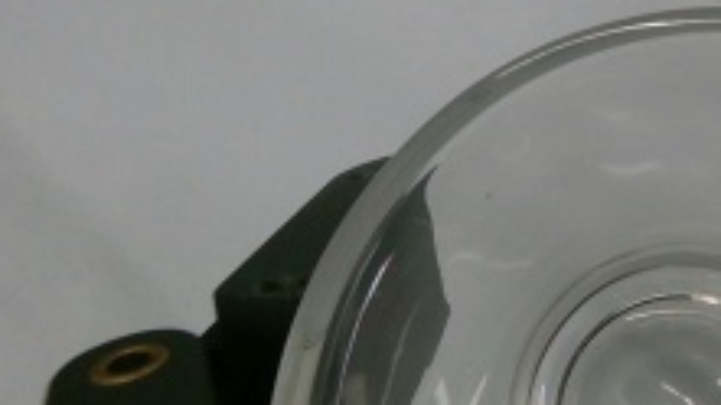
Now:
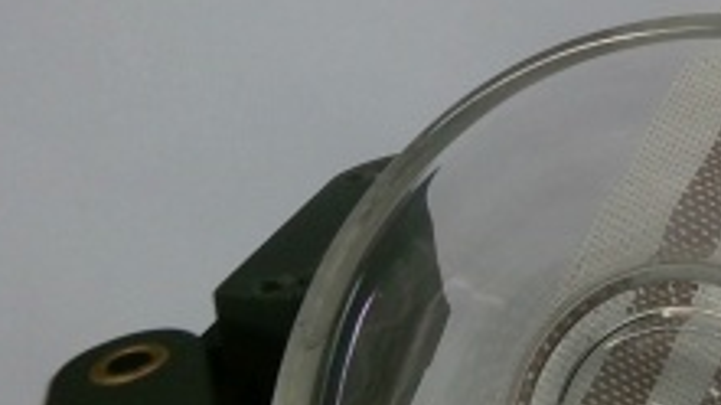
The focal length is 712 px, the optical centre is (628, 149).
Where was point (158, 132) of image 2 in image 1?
[533, 10]
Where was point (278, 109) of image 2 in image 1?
[638, 6]
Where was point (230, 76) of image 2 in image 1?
out of view
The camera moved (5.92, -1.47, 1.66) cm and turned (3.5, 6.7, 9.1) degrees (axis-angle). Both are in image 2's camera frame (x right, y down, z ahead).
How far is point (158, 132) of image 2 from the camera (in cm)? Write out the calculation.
Same point in image 1: (533, 10)
Lens distortion: small
Without the rotation = (533, 10) rotated by (-3.5, -6.7, -9.1) degrees = (430, 75)
Parallax in x = 430 - 158 = 272 px
Pixels from centre = 430 - 628 = -198 px
Depth = (focal length * move right - pixels from centre * move ahead) / parallax = (712 * 5.92 - (-198) * 1.66) / 272 = (4215.04 - (-328.68)) / 272 = 4543.72 / 272 = 16.7 cm
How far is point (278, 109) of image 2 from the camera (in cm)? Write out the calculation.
Same point in image 1: (638, 6)
Lens distortion: small
Without the rotation = (638, 6) rotated by (-3.5, -6.7, -9.1) degrees = (536, 57)
Parallax in x = 536 - 278 = 258 px
Pixels from centre = 536 - 628 = -92 px
Depth = (focal length * move right - pixels from centre * move ahead) / parallax = (712 * 5.92 - (-92) * 1.66) / 258 = (4215.04 - (-152.72)) / 258 = 4367.76 / 258 = 16.9 cm
